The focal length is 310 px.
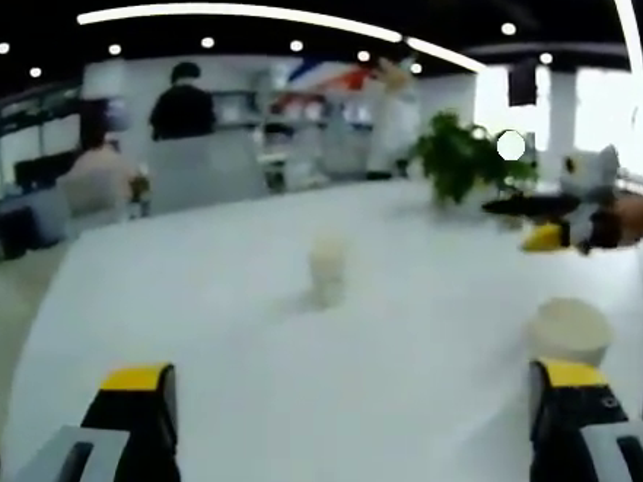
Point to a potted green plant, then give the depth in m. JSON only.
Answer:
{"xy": [467, 160], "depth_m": 0.725}

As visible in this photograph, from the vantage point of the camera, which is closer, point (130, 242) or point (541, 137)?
point (130, 242)

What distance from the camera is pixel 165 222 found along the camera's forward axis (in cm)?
89.8

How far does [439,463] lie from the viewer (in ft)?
0.622

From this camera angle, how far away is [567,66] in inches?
129.91

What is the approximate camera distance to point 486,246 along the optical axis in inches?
24.76

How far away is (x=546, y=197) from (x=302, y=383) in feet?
1.267

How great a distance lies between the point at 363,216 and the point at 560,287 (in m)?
0.569

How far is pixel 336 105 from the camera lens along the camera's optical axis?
4956 mm

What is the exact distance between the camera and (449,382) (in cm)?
27.9

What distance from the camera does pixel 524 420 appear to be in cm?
20.9

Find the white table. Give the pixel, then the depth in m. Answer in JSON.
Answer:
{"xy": [285, 459], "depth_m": 0.207}

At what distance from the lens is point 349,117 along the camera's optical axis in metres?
5.044

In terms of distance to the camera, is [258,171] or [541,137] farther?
[541,137]

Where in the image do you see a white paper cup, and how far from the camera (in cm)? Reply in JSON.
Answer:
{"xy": [328, 270], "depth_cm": 41.8}

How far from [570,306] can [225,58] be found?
5.547 meters

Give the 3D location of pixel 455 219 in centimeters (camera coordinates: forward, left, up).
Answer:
(83.7, -38.5, 6.2)

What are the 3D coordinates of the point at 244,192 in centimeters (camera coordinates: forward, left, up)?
(115.0, 29.5, 18.1)

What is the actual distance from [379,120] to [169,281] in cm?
138.8

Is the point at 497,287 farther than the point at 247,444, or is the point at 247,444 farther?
the point at 497,287
